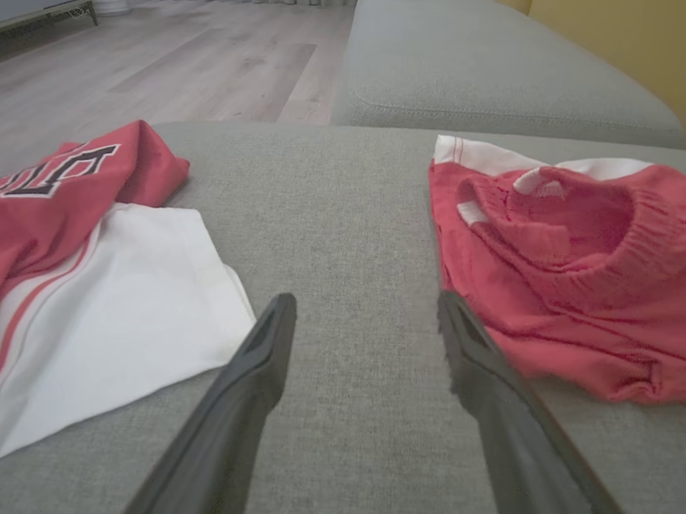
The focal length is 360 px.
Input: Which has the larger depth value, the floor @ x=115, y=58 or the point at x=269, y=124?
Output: the floor @ x=115, y=58
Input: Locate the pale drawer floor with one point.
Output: I can't see the pale drawer floor here.
